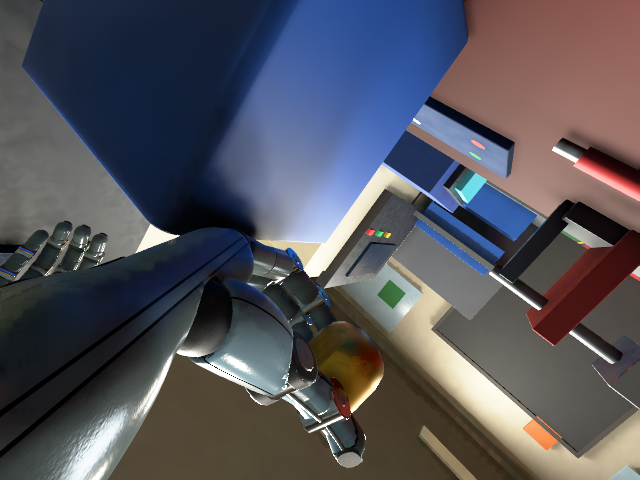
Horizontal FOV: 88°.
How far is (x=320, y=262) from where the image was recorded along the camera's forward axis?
2039mm

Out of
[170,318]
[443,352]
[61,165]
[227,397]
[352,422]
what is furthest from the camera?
[443,352]

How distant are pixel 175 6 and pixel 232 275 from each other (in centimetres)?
11.5

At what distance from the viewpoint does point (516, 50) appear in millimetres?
209

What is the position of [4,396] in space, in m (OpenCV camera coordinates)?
(-0.044, 0.022, 0.047)

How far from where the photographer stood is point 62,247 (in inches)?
14.68

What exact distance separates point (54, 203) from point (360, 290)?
315.76 inches

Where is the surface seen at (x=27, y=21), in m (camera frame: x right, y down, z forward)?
(-0.410, -0.306, 0.468)

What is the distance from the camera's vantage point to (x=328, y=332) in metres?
0.191

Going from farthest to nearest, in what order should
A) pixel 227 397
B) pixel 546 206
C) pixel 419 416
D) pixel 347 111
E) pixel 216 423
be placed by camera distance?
pixel 419 416
pixel 227 397
pixel 216 423
pixel 546 206
pixel 347 111

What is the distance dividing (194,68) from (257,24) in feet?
0.104

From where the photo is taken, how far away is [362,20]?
5.71 inches

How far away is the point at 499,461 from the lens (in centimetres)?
695.4

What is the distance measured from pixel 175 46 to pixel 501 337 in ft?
26.313

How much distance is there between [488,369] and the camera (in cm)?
697.6

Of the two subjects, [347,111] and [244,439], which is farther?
[244,439]

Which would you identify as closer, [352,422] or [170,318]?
[170,318]

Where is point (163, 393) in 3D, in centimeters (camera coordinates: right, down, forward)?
(-183.3, 179.7, 391.0)

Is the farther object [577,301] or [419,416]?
[419,416]

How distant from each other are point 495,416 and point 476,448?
2.506 ft

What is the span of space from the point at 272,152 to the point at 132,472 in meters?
4.034

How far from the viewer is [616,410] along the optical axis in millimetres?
5991

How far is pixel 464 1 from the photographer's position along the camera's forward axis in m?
0.197
